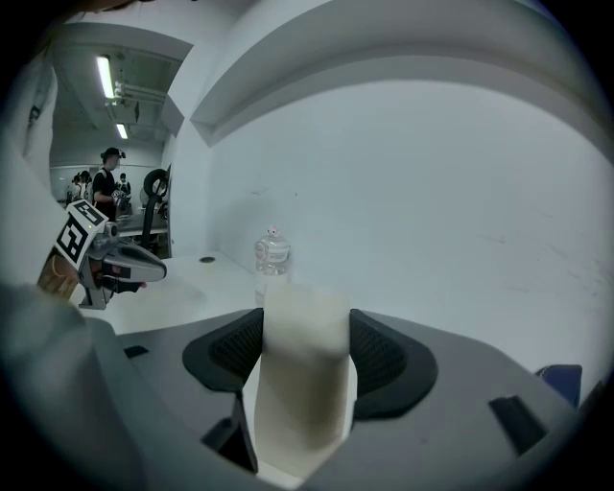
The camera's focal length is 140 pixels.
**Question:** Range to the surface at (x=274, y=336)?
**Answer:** 8.2 centimetres

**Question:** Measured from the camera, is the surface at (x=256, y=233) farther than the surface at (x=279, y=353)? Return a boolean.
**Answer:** true

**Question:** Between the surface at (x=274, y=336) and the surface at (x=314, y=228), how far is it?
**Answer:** 25.4 centimetres

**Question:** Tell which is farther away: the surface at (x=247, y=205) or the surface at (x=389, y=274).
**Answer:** the surface at (x=247, y=205)

